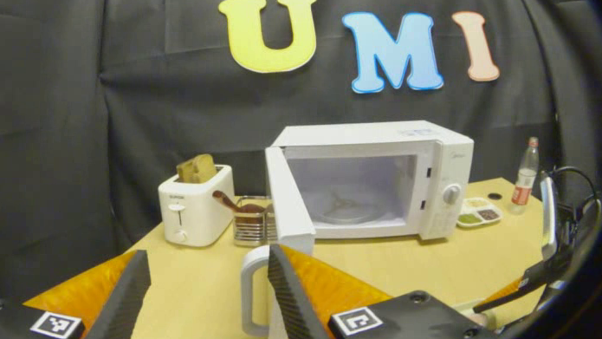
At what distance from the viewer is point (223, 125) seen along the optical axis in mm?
907

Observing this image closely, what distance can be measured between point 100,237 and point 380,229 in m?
0.914

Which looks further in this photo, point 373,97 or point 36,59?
point 373,97

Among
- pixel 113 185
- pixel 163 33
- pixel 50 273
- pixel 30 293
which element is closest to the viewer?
pixel 30 293

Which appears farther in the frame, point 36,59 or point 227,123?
point 227,123

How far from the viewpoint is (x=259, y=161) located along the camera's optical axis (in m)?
0.947

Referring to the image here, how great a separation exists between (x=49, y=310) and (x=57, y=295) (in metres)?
0.013

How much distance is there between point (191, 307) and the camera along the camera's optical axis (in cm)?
41.1

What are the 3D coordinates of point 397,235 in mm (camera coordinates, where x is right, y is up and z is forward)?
(245, -183, 639)

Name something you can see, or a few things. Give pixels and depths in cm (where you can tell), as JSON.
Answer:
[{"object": "white toaster", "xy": [195, 209], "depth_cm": 57.8}, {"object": "microwave", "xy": [374, 178]}, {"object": "small wire basket", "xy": [249, 222]}]

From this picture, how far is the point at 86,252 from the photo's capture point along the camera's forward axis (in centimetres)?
70.8

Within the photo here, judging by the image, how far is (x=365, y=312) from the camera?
85mm

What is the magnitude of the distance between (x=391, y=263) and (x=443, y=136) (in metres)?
0.318

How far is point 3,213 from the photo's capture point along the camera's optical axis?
39.2 cm

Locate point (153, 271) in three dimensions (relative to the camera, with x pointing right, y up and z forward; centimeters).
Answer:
(-28.5, -26.0, 49.2)

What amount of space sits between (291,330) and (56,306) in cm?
9.2

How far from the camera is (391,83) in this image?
0.914m

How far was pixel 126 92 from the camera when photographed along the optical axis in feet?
2.657
